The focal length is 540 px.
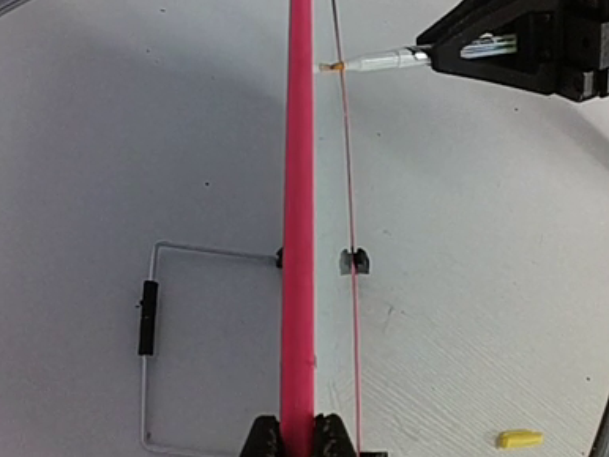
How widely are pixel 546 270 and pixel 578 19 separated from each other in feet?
1.07

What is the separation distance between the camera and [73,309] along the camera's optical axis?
360 millimetres

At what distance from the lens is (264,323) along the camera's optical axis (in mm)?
403

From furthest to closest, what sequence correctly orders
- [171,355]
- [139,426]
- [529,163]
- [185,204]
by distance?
1. [529,163]
2. [185,204]
3. [171,355]
4. [139,426]

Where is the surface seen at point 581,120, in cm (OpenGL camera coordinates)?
(38.0, 13.9, -65.7)

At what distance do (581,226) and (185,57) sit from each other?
470 millimetres

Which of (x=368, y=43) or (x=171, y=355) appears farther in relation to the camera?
(x=368, y=43)

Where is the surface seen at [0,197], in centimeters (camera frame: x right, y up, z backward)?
(-23.7, 1.8, -37.3)

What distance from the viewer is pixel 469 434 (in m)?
0.41

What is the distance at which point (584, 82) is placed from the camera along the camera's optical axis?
0.26 meters

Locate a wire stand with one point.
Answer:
[152, 344]

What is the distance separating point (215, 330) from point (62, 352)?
11.3 cm

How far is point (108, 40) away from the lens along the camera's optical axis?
469 millimetres

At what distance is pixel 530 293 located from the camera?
0.49 m

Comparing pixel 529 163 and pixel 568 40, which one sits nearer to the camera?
pixel 568 40

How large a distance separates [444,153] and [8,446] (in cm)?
47.0

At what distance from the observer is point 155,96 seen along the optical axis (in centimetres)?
46.0

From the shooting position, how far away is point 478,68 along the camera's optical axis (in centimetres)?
26.1
